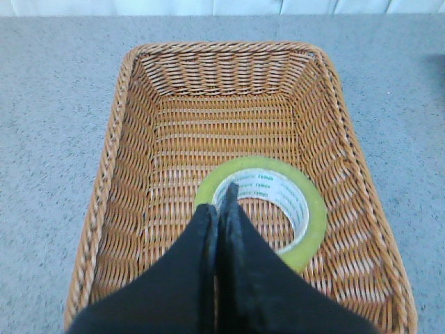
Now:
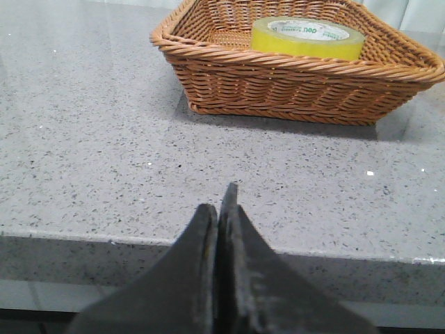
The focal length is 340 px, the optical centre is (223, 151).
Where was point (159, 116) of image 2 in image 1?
out of view
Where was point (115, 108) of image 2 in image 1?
out of view
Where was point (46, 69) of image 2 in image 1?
out of view
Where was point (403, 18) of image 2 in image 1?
[391, 1]
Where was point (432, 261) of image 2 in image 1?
out of view
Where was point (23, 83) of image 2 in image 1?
out of view
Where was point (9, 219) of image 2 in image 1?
out of view
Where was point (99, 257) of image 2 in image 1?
out of view
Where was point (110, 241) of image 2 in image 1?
out of view
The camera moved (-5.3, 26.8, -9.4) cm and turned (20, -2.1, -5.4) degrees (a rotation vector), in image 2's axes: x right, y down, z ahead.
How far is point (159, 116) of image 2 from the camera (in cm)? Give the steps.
Same point in image 1: out of view, so can't triangulate
Depth ≈ 30.1 cm
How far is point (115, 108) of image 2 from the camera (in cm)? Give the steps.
Same point in image 1: out of view, so can't triangulate
Depth ≈ 30.6 cm
